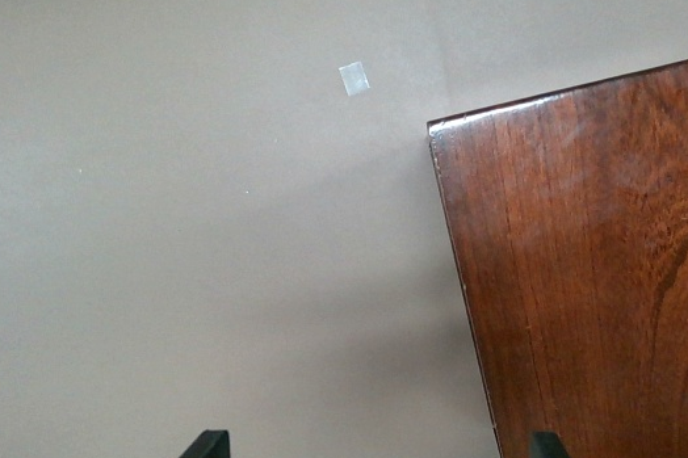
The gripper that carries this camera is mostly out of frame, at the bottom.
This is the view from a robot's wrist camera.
**Question:** How far is it, along the gripper's heading, from the fingertips to the small pale scrap near x=353, y=75 in m?
**Answer:** roughly 0.381 metres

**Question:** I'd like to know the vertical offset, gripper frame, from my fingers' line to the small pale scrap near x=353, y=75. [m]
**Answer:** up by 0.212 metres

**Question:** gripper has to go left to reach the small pale scrap near x=353, y=75? True or false?
**Answer:** true

